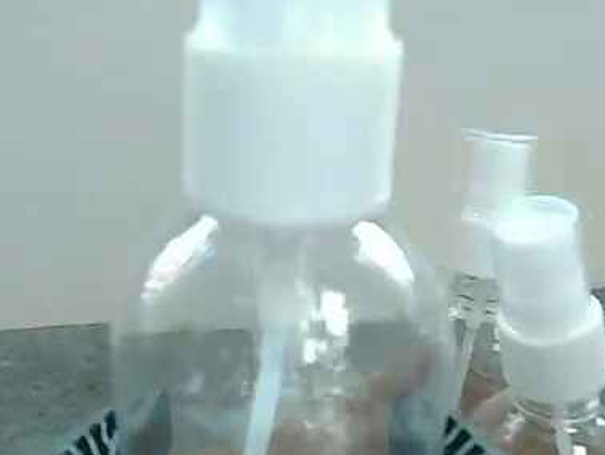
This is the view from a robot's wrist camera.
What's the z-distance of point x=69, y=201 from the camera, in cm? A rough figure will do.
about 37cm
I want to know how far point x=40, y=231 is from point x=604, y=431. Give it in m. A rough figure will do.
about 0.29m
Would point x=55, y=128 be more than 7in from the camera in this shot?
yes
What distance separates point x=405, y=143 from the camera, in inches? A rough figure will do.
about 15in
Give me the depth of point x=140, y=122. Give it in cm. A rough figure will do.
about 36cm
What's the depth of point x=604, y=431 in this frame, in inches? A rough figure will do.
about 7in
